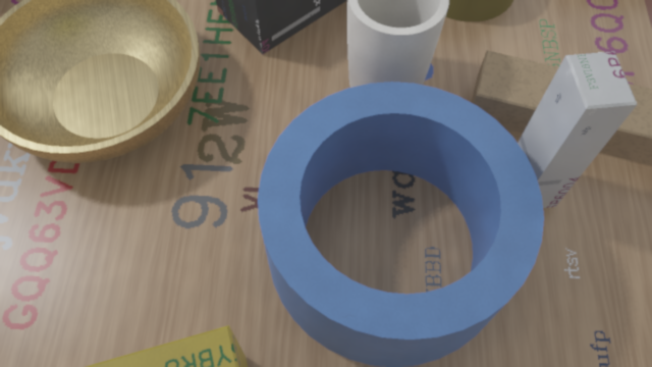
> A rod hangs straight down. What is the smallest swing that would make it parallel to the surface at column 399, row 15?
3 degrees
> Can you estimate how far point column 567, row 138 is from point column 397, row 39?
8.0 centimetres
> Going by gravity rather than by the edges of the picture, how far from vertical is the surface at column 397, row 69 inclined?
3 degrees
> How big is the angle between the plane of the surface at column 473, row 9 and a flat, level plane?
90 degrees
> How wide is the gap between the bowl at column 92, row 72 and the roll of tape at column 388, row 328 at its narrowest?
5.5 centimetres
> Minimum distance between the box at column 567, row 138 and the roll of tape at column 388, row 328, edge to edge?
0.9 centimetres
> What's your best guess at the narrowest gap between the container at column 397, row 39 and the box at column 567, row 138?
5.3 centimetres
